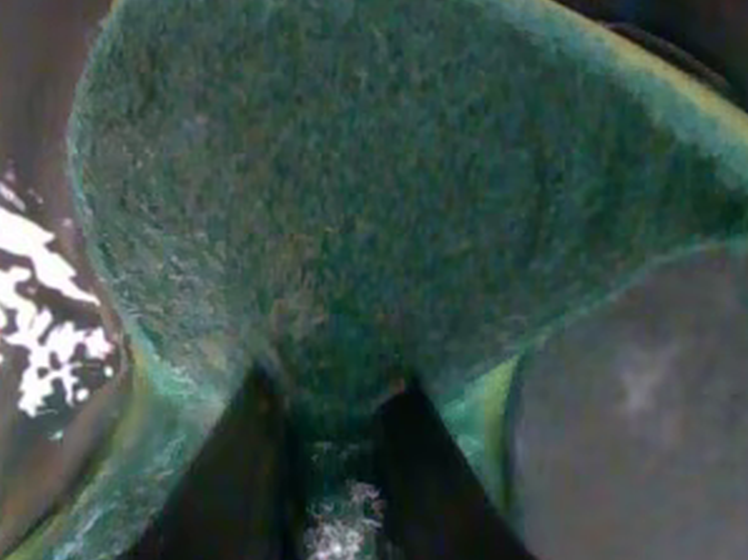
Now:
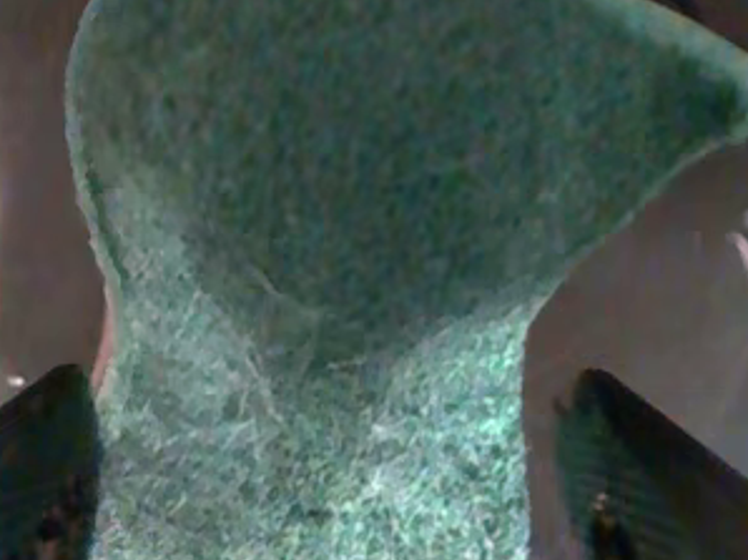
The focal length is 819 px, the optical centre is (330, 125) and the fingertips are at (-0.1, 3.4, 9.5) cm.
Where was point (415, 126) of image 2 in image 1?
[428, 206]
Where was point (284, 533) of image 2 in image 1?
out of view
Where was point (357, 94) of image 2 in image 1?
[366, 170]
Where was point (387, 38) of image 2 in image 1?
[401, 111]
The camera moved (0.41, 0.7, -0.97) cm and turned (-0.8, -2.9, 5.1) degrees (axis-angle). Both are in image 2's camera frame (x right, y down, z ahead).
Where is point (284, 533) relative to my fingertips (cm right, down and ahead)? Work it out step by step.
Match in image 1: out of view, so can't triangulate
Estimated depth ≈ 10.6 cm
Right of the camera = (x - centre x) × depth / focal length = (284 - 330) × 10.6 / 819 = -0.6 cm
Down from the camera = (y - centre y) × depth / focal length = (533 - 125) × 10.6 / 819 = 5.3 cm
From the fingertips = (right, down, depth) - fingertips = (-0.6, 5.3, 10.6) - (-0.1, 3.4, 9.5) = (-0.5, 1.9, 1.1) cm
Would the fingertips close on that exact spot? no
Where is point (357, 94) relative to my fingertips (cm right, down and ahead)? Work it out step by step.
Match in image 1: (366, 170)
Lens distortion: small
Without the rotation = (366, 170) rotated by (0.8, 2.9, -5.1) degrees = (411, 153)
Parallax in y = 153 - 94 = 59 px
Pixels from centre = 153 - 125 = 28 px
Depth = (focal length × move down - pixels from centre × move ahead) / parallax = (819 × 0.7 - 28 × (-0.97)) / 59 = (573.3 - (-27.16)) / 59 = 600.46 / 59 = 10.2 cm
Right of the camera = (x - centre x) × depth / focal length = (357 - 330) × 10.2 / 819 = 0.3 cm
Down from the camera = (y - centre y) × depth / focal length = (94 - 125) × 10.2 / 819 = -0.4 cm
From the fingertips = (right, down, depth) - fingertips = (0.3, -0.4, 10.2) - (-0.1, 3.4, 9.5) = (0.4, -3.8, 0.7) cm
Would the fingertips close on that exact spot? no
